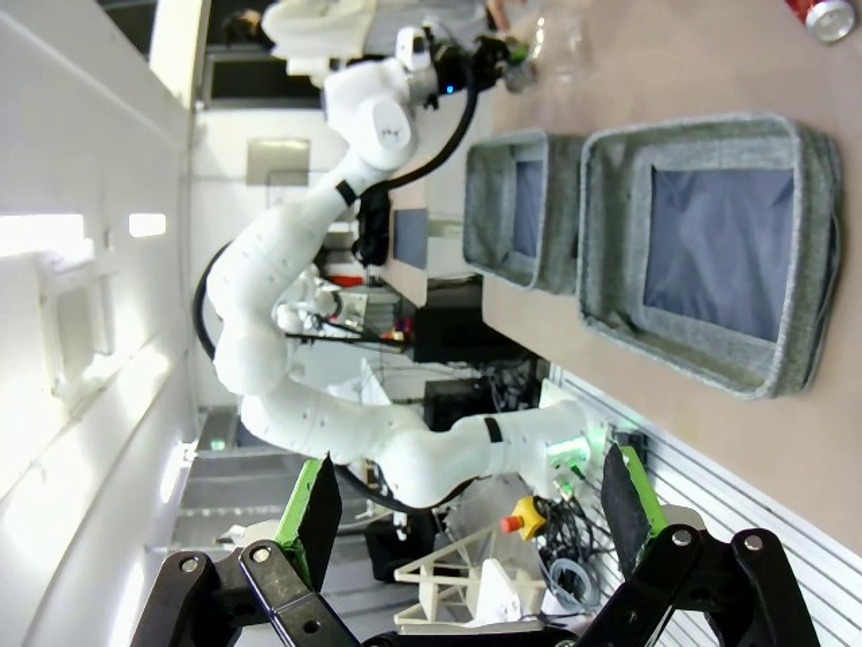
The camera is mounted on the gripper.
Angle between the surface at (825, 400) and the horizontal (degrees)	0 degrees
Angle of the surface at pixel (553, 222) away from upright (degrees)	3 degrees
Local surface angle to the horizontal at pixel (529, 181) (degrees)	2 degrees
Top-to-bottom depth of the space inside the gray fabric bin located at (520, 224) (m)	0.08 m
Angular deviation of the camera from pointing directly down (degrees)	74 degrees
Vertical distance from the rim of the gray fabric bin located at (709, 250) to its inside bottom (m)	0.07 m
